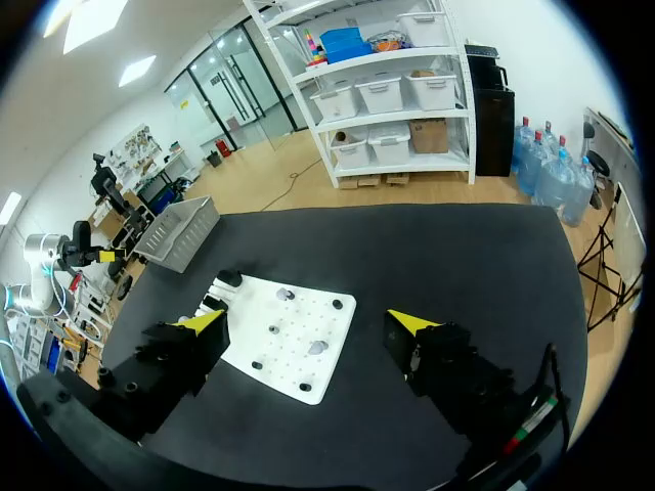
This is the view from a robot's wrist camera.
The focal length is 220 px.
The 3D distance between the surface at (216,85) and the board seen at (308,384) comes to 441 centimeters.
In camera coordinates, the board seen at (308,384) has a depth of 22 centimeters.
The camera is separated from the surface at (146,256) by 57 centimeters.
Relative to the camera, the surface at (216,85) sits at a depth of 292 centimeters.
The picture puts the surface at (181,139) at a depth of 362 centimeters.
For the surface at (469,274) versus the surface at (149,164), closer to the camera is the surface at (469,274).
